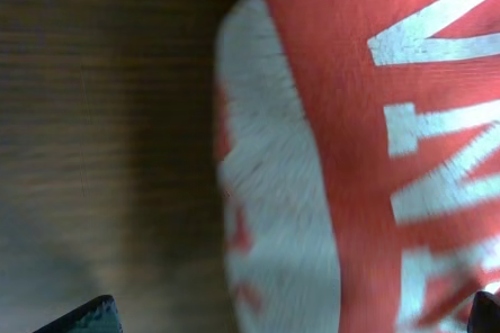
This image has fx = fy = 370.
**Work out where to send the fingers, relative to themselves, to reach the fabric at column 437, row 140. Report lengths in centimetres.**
right 2.7, up 4.9 and back 0.5

